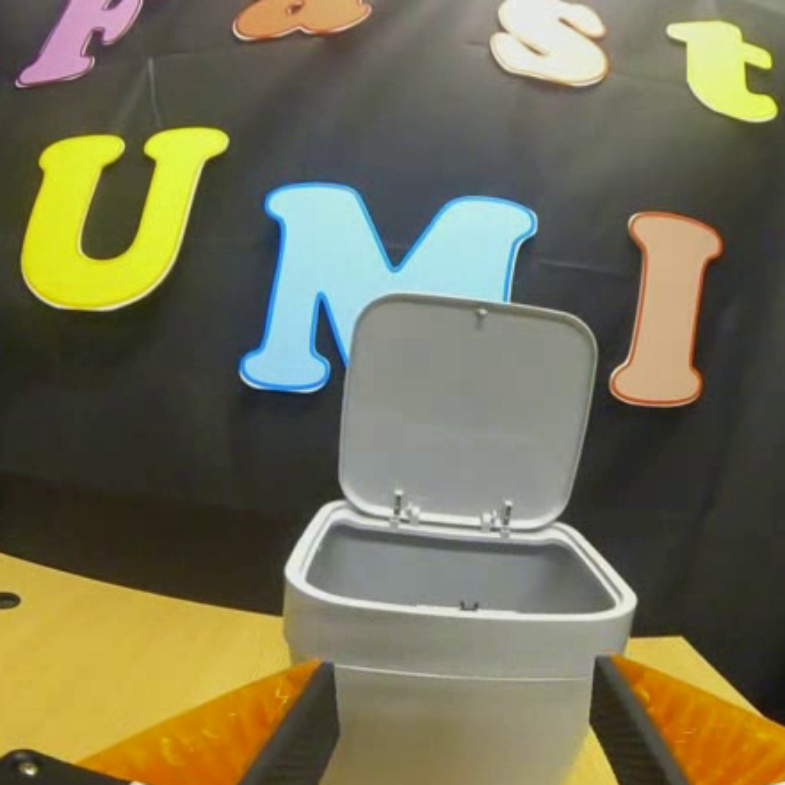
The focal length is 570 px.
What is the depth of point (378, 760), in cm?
28.0
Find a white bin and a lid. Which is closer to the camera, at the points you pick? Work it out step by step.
White bin: at (431, 655), depth ≈ 27.2 cm
Lid: at (470, 371), depth ≈ 43.2 cm
Comparison: 27.2 < 43.2
Answer: white bin
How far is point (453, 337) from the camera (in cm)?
42.3
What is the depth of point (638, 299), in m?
0.72
